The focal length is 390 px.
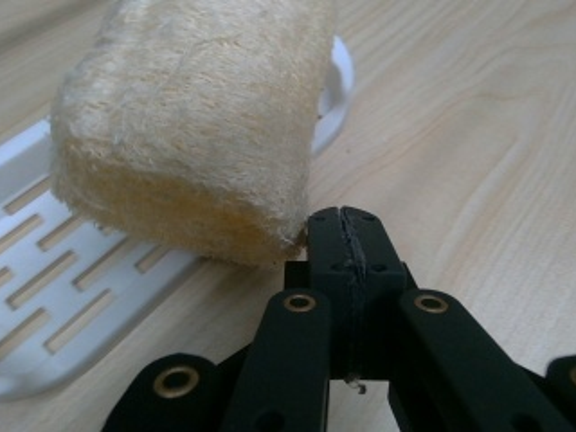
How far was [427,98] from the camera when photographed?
6.29 inches

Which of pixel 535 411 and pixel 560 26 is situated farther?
pixel 560 26

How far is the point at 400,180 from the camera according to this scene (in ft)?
0.466

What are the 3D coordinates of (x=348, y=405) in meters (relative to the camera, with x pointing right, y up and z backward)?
(0.016, -0.049, -0.099)

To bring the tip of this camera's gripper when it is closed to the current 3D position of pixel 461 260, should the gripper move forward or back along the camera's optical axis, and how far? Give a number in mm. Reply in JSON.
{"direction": "forward", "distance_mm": 19}

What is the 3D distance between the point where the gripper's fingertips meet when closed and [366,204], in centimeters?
3.0

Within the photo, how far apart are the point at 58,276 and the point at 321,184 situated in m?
0.089

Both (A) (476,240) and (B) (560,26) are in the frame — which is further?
(B) (560,26)

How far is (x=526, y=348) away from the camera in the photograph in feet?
0.391

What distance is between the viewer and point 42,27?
165 mm

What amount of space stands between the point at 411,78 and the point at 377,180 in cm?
5.5

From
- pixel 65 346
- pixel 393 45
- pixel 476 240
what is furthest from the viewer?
pixel 393 45

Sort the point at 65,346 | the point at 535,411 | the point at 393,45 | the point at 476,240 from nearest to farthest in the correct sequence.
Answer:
the point at 535,411
the point at 65,346
the point at 476,240
the point at 393,45

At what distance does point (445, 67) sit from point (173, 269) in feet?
0.461

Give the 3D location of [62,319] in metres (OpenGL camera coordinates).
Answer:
(-0.065, -0.030, -0.115)

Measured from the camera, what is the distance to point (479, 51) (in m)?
0.174

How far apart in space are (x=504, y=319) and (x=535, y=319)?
0.035ft

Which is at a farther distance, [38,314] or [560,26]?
[560,26]

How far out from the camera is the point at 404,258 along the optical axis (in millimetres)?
129

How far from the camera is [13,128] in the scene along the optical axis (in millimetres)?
144

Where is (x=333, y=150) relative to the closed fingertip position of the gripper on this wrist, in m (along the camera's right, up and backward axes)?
(0.002, 0.031, -0.034)

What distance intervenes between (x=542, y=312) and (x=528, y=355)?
0.052 ft

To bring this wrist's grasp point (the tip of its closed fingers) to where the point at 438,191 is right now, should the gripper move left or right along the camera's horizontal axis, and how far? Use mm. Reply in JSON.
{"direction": "right", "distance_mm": 40}

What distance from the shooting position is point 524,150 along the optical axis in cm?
15.1

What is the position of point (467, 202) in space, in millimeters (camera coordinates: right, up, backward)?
(66, 5, -140)

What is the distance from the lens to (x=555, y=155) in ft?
0.496
